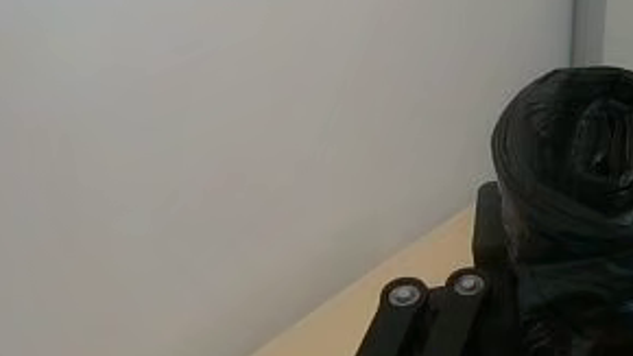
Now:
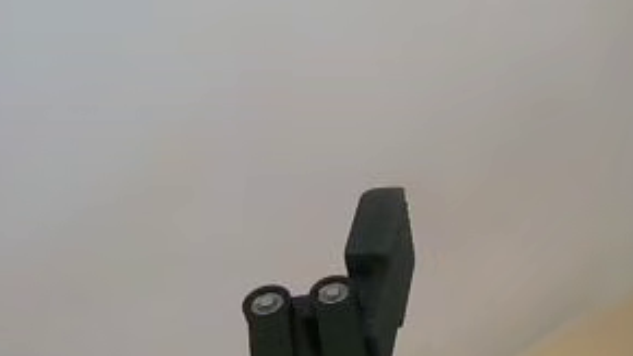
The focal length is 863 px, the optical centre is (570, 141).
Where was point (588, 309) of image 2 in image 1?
[364, 261]
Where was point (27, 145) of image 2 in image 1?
out of view
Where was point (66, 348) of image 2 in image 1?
out of view
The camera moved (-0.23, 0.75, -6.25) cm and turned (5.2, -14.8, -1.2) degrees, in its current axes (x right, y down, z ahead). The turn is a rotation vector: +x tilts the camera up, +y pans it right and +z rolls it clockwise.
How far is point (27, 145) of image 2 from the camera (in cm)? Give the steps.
Match in image 1: out of view, so can't triangulate
Estimated depth ~ 34.4 cm
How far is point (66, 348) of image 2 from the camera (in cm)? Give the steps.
Match in image 1: out of view, so can't triangulate
Estimated depth ~ 36.7 cm
